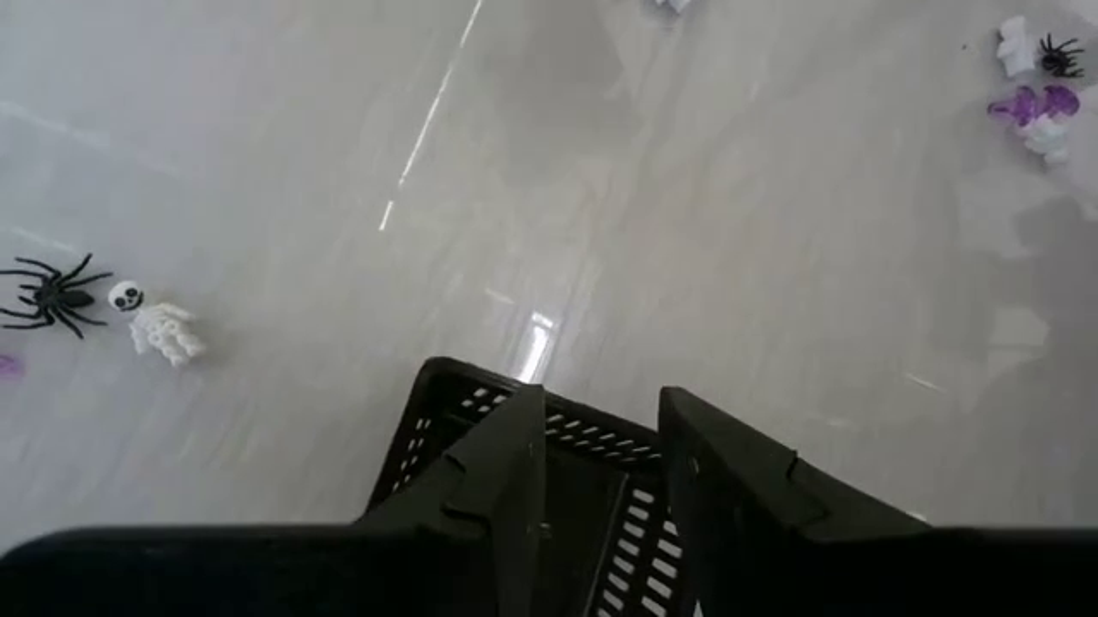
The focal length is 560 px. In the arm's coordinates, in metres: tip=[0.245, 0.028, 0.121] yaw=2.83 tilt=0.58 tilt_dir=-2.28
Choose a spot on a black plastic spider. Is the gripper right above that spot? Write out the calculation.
Black plastic spider: pixel (48, 293)
Spot straight below the gripper: (503, 413)
Gap right in the image ≈ -0.163 m
Gap up in the image ≈ 0.040 m
Image right, in the arm's axes = (cos(yaw), sin(yaw)) = (cos(2.83), sin(2.83)) = (-0.952, 0.307)
Image up, in the arm's axes = (-sin(yaw), cos(yaw)) = (-0.307, -0.952)
Move = gap right × image right + gap up × image up = -0.163 × (-0.952, 0.307) + 0.040 × (-0.307, -0.952) = (0.143, -0.088) m
New position = tip + move = (0.245, 0.028) + (0.143, -0.088) = (0.388, -0.060) m
Distance to move = √(0.143² + (-0.088)²) = 0.168 m
Lined up (within 0.02 m)? 0.168 ≥ 0.02, so no
